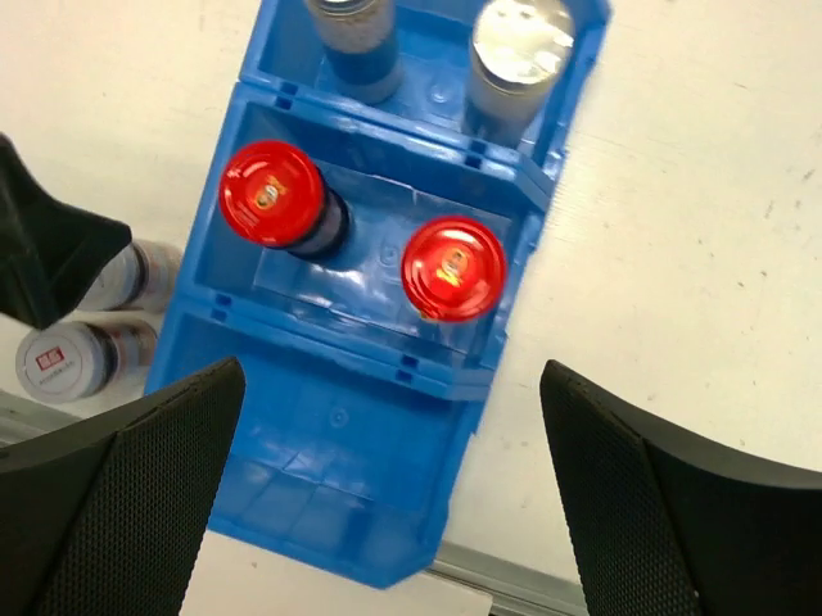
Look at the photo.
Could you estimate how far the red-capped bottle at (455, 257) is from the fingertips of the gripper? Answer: 170 mm
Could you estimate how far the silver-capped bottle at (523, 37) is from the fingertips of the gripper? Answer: 235 mm
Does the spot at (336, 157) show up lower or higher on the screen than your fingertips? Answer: higher
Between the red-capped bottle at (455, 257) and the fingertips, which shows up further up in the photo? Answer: the red-capped bottle at (455, 257)
